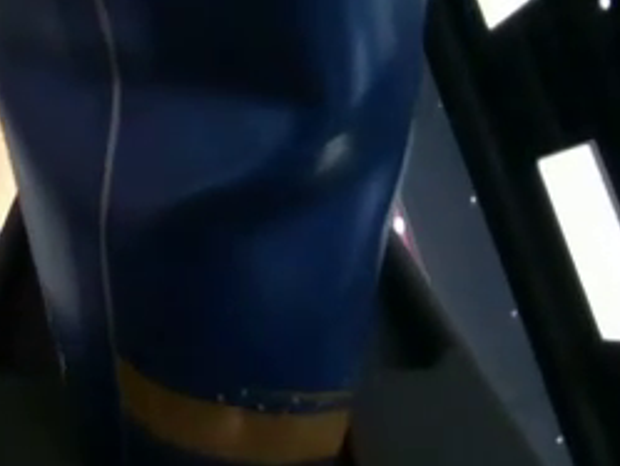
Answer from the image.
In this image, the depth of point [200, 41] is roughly two inches.
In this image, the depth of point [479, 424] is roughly three inches.
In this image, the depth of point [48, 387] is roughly three inches.
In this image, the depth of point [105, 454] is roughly three inches.
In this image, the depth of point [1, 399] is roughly three inches.
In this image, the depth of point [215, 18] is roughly two inches.
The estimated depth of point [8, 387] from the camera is three inches.
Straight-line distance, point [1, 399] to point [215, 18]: two inches.
